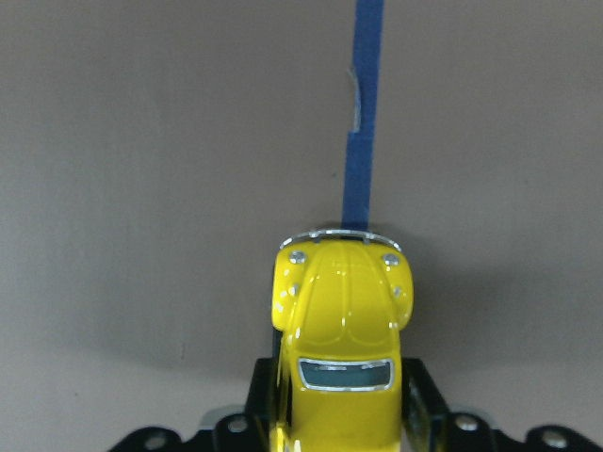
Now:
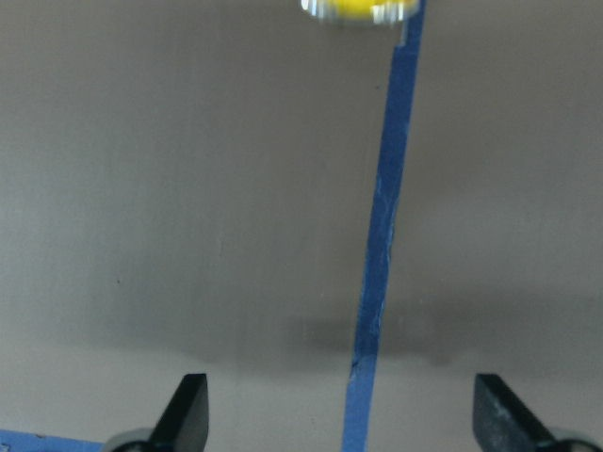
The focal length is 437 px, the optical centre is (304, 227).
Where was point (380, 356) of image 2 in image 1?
hidden
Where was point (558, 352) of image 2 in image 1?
[531, 352]
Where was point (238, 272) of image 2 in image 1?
[194, 297]
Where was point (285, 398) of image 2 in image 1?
hidden
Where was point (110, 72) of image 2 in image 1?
[32, 87]
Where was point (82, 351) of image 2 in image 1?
[28, 395]
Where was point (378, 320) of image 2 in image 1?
hidden
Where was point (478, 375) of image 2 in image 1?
on the gripper
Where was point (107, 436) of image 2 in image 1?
out of view
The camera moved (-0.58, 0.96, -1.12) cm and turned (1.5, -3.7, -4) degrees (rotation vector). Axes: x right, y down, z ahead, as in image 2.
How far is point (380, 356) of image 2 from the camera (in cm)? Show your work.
Same point in image 1: hidden, so can't triangulate
Estimated depth ≈ 17.7 cm
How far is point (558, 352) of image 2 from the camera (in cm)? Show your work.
Same point in image 1: (531, 352)
Lens distortion: small
With the camera's turn undone = (531, 352) rotated by (-1.5, 3.7, 4) degrees = (560, 387)
Parallax in y = 387 - 352 = 35 px
Pixels from centre = 387 - 227 = 160 px
Depth = (focal length * move down - pixels from centre * move ahead) / parallax = (437 * 0.96 - 160 * (-1.12)) / 35 = (419.52 - (-179.2)) / 35 = 598.72 / 35 = 17.1 cm
